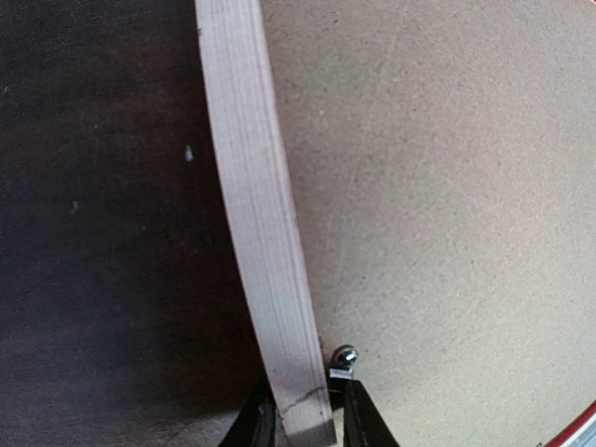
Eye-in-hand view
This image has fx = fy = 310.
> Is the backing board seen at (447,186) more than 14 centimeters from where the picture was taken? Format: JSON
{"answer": false}
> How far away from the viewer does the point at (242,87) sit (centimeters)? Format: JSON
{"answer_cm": 6.1}
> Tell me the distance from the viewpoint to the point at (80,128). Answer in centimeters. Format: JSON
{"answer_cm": 7.1}
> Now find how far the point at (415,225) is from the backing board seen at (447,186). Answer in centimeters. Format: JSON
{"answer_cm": 1.6}
